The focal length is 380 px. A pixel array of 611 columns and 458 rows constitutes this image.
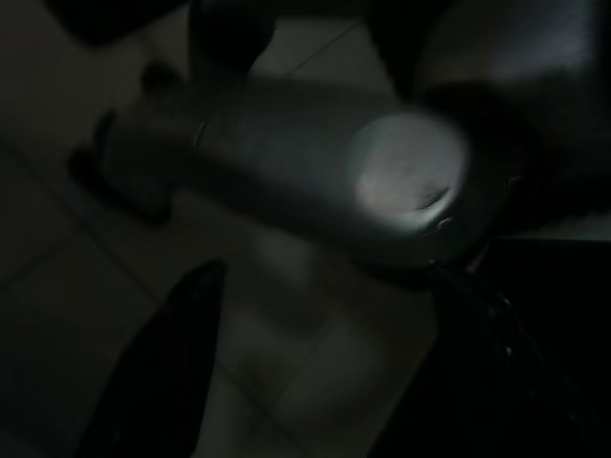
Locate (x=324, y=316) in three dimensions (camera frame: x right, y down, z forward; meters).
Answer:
(0.039, 0.213, 0.947)

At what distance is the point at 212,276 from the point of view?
0.10 m

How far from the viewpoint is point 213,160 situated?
0.748ft

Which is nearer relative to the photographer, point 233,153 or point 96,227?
point 233,153

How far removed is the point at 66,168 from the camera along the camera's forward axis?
1.998 feet

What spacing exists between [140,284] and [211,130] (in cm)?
54.7

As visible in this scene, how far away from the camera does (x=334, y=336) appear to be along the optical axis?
0.96 m

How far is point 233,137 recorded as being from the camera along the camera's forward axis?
0.735ft

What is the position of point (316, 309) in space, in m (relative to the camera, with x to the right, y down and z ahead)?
(0.020, 0.195, 0.938)

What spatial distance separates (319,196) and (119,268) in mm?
589

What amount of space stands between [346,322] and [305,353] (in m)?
0.13

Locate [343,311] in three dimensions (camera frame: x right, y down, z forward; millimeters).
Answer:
(89, 207, 971)

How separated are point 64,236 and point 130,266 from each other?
0.380ft

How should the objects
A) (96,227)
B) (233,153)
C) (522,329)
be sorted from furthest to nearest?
(96,227) > (233,153) > (522,329)

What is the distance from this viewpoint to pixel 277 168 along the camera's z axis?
0.21m

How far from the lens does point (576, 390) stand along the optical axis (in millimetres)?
65

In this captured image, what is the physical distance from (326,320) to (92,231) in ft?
1.84

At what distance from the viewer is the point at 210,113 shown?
0.775 ft

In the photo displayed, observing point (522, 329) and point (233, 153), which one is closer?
point (522, 329)

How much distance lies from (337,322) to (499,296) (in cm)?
90.8

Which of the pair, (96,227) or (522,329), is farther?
(96,227)

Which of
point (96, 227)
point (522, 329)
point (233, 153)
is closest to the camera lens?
point (522, 329)

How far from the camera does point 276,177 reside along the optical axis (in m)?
0.21
